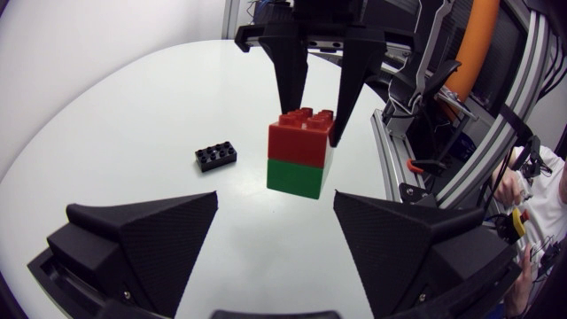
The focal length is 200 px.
### Between the lone black brick located at (217, 157) and the green brick located at (294, 175), what's closest to the camera?
It looks like the green brick is nearer.

### How much length does the lone black brick located at (217, 157) have, in cm?
6.5 cm, roughly.

### The lone black brick located at (217, 157) — how wide is it in reality, in cm?
Approximately 3.7 cm.

